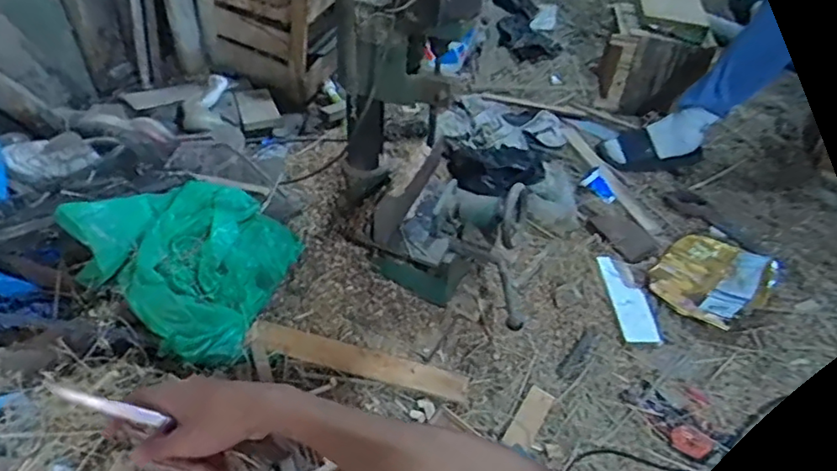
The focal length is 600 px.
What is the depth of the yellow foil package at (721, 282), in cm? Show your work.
Opposite edges: (653, 264), (767, 302)
Physical size ≈ 27.0 cm
Apparent size = √((767 - 653)² + (302 - 264)²) = 120 px
Distance from the camera = focal length × physical size / apparent size = 600 × 27.0 / 120 = 135.0 cm
